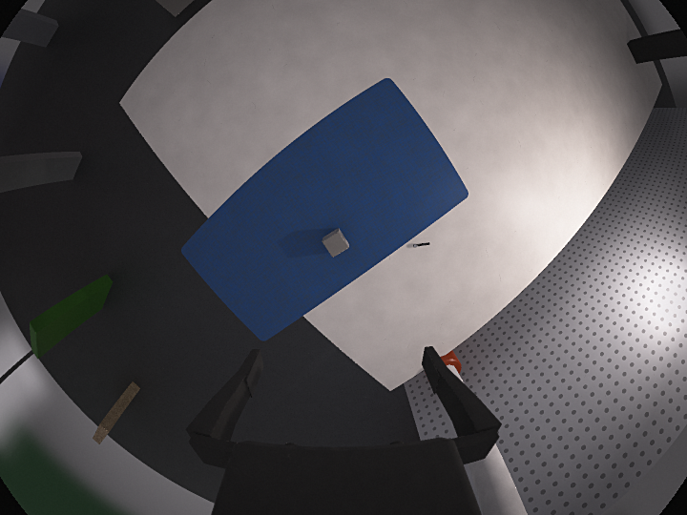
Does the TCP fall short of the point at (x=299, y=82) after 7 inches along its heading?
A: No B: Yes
B: Yes
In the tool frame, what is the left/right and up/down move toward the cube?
0.4 inches left, 0.1 inches up.
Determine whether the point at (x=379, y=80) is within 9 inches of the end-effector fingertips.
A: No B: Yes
A: No
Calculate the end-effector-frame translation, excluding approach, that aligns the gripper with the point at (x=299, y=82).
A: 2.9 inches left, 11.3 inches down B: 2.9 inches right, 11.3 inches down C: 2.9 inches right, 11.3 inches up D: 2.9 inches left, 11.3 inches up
D: 2.9 inches left, 11.3 inches up
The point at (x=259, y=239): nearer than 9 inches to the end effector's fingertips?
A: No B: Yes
A: No
